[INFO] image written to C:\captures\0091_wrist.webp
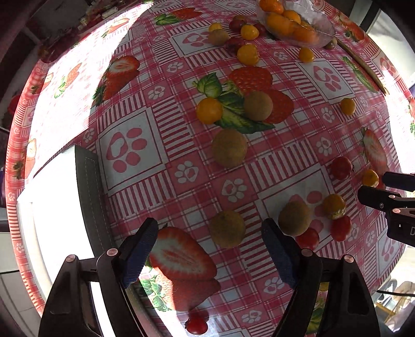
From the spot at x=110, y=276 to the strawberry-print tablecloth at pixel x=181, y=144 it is 11.0 centimetres.
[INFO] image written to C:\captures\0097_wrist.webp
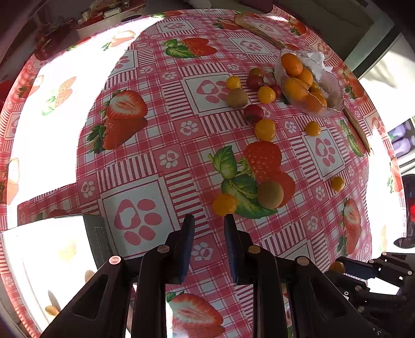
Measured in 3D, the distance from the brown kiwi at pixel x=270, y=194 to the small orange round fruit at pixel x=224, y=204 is 4.3 centimetres.
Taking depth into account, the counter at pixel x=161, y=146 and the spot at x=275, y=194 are 12.0 centimetres apart.
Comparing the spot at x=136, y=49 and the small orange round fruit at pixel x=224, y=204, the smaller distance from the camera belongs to the small orange round fruit at pixel x=224, y=204.
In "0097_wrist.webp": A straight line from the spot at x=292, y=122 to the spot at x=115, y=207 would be 23.3 centimetres long.
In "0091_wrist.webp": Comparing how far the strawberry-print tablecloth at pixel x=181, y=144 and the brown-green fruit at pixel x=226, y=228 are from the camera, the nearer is the brown-green fruit.
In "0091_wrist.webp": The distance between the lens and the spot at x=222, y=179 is 12.5 centimetres.
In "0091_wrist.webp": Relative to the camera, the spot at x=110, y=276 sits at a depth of 5.1 centimetres.
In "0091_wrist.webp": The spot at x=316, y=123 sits 12.5 centimetres from the camera.
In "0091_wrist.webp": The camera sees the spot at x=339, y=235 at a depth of 9.5 centimetres.
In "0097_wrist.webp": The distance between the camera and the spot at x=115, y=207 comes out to 13.4 centimetres.
